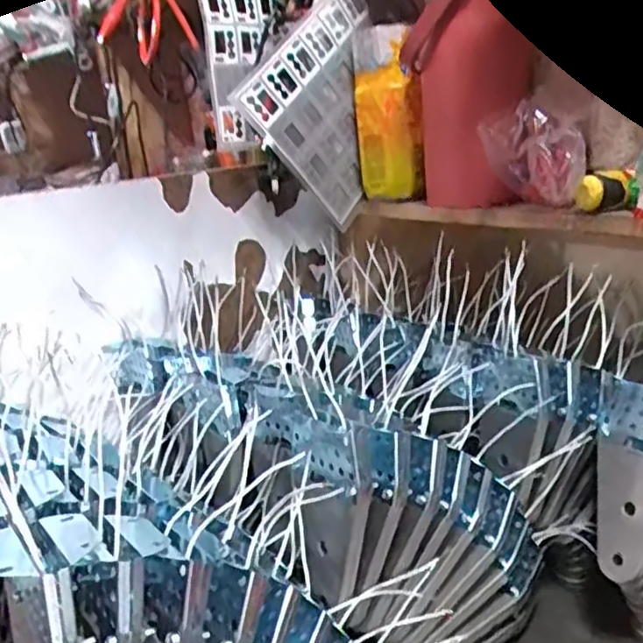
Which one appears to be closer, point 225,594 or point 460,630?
point 225,594

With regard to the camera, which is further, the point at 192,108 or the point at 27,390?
the point at 192,108

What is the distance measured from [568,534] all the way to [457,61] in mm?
407

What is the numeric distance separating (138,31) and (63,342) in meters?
0.504

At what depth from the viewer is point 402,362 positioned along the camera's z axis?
593 millimetres

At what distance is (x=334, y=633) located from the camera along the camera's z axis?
37.8 centimetres

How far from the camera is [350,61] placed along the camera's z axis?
0.652 meters

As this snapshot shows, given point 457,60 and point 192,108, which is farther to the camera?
point 192,108

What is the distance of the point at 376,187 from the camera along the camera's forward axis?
0.650 meters

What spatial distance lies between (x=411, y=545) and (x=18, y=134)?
5.294 feet

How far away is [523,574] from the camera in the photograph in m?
0.477

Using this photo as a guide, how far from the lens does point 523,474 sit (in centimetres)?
48.0

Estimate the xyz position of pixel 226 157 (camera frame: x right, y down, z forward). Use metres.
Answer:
(-0.111, -0.191, 0.738)

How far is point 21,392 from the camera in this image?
0.562 m

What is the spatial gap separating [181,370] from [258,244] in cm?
21.5

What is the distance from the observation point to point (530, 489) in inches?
19.22

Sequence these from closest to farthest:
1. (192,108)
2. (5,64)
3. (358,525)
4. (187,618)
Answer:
(187,618) < (358,525) < (192,108) < (5,64)

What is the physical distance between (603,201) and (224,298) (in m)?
0.349

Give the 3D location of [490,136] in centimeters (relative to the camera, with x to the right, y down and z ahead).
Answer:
(13.3, -14.6, 50.0)

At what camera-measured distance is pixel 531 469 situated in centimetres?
48.0

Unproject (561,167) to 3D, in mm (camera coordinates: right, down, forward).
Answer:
(181, -116, 479)

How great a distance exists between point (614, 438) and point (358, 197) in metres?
0.364

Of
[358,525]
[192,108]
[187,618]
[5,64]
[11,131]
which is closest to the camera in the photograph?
[187,618]
